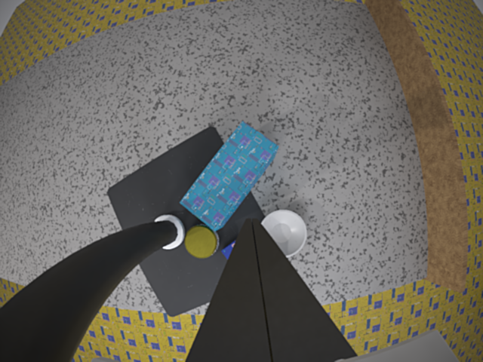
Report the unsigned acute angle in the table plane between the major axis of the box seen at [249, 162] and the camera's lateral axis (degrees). 53
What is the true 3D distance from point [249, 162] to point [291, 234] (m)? 0.23
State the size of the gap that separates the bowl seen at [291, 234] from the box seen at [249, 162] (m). 0.07
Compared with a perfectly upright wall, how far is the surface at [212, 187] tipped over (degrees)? 90
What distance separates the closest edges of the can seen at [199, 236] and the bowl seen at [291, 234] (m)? 0.10
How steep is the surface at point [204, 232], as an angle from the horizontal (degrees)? 1
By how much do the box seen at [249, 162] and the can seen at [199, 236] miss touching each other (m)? 0.02
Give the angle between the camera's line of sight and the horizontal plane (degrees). 82
